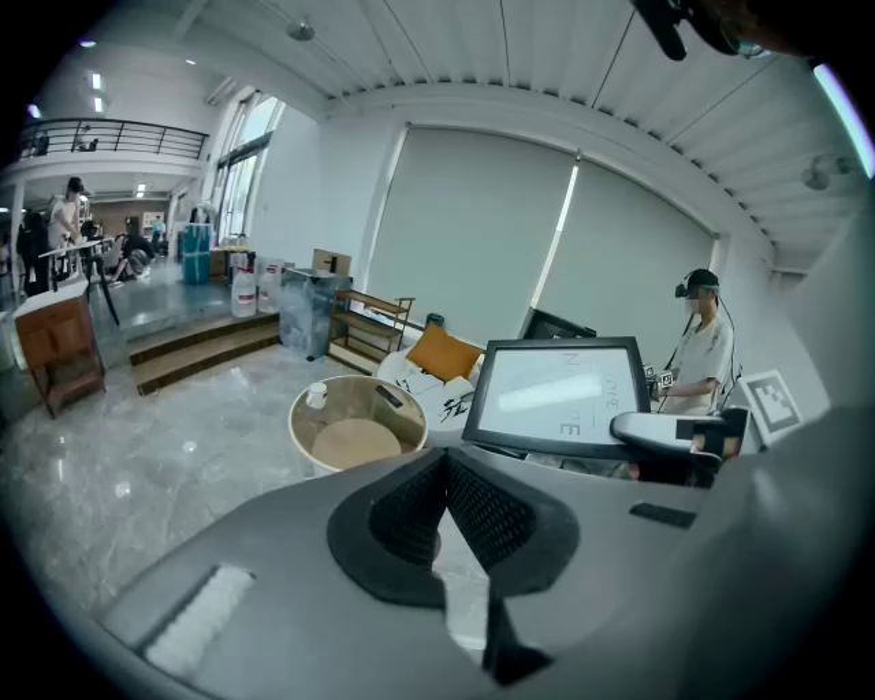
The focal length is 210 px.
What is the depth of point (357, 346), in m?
2.168
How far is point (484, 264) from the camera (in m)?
1.821
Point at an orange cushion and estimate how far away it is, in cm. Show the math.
Location: (447, 358)
Opposite edges: (419, 342), (471, 370)
Apparent size = sqrt((471 - 419)^2 + (370 - 342)^2) = 59 px
True size: about 50.0 cm
Depth = focal length * true size / apparent size = 210 * 50.0 / 59 = 178.0 cm
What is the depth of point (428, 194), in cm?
176.8
